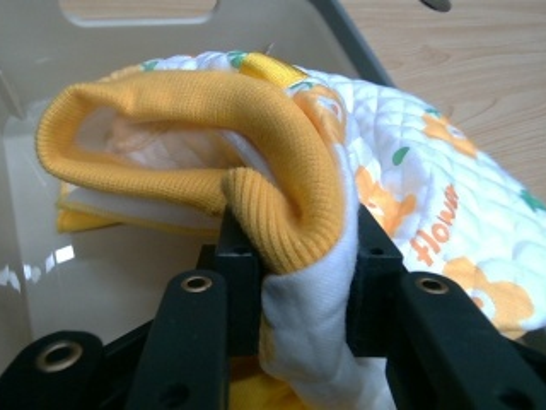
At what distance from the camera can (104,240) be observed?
19.4cm

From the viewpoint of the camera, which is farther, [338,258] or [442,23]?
[442,23]

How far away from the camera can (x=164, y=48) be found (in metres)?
0.219

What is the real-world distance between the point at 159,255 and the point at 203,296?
5.57 inches

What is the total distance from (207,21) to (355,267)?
0.193 meters

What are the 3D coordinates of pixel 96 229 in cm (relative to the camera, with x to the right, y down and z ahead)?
(-9.5, 1.3, 19.4)

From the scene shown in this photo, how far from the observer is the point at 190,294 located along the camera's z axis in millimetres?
68

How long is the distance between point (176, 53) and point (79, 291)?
14.8 cm

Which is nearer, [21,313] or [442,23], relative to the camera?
[21,313]

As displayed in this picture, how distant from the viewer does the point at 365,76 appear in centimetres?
19.3

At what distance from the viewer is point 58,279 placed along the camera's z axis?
17.9 cm

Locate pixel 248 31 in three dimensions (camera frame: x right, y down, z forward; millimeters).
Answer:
(-16, -109, 232)

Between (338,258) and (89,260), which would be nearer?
(338,258)

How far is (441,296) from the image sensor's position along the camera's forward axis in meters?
0.069

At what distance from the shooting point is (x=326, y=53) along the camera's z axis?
8.39 inches

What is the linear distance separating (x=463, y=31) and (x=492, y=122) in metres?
0.130

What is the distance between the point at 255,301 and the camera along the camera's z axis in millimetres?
80
